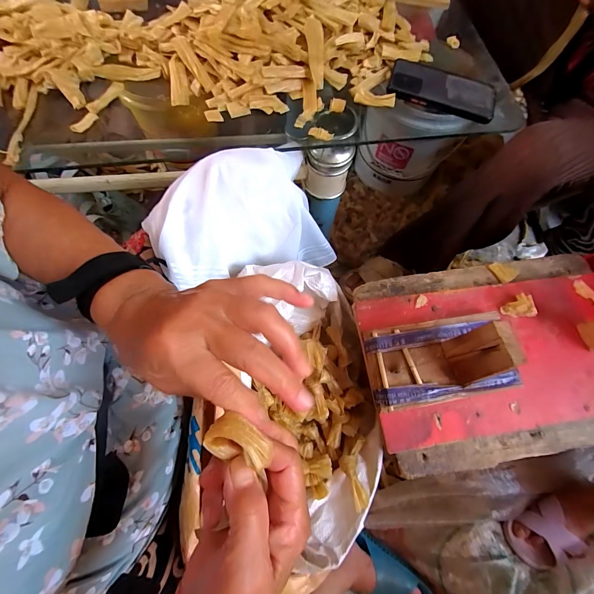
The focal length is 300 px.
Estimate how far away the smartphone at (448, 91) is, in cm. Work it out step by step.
Opposite edges: (390, 76), (494, 110)
Real size across the line of sight ≈ 17.2 cm
Size in pixels = √((494 − 390)² + (110 − 76)²) = 109 px
Depth = focal length × real size ÷ size in pixels = 300 × 17.2 ÷ 109 = 47.3 cm
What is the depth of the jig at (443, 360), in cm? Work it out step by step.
Opposite edges: (367, 373), (519, 345)
Real size across the line of sight ≈ 15.9 cm
Size in pixels = √((519 − 367)² + (373 − 345)²) = 155 px
Depth = focal length × real size ÷ size in pixels = 300 × 15.9 ÷ 155 = 30.8 cm
